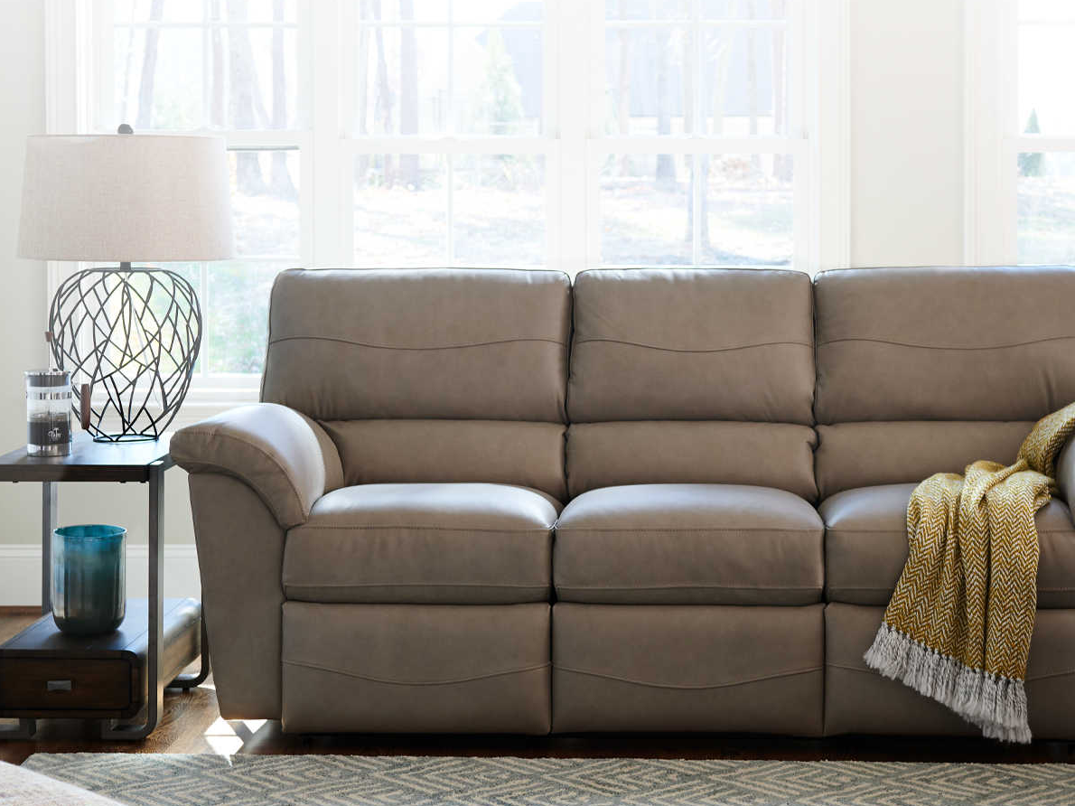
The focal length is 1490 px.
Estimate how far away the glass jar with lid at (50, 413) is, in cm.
345.9
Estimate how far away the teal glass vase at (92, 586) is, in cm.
331.1
